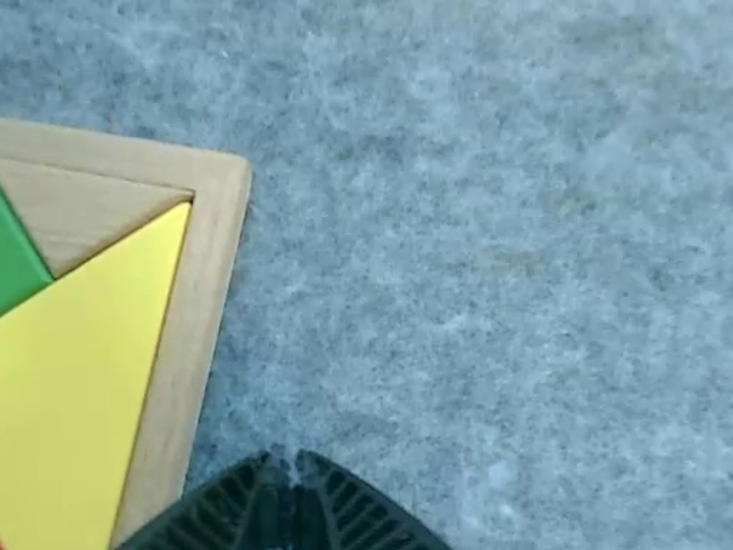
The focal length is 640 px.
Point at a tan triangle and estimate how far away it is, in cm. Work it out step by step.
Pixel: (75, 213)
Endpoints: (72, 269), (89, 173)
Apparent size = sqrt((89 - 72)^2 + (269 - 173)^2) = 97 px
Actual size ≈ 2.2 cm
Distance from the camera = focal length * actual size / apparent size = 640 * 2.2 / 97 = 14.5 cm
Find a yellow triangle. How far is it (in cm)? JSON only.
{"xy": [33, 403], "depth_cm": 13.1}
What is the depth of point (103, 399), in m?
0.13
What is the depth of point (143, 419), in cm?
13.1
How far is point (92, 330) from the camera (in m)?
0.13
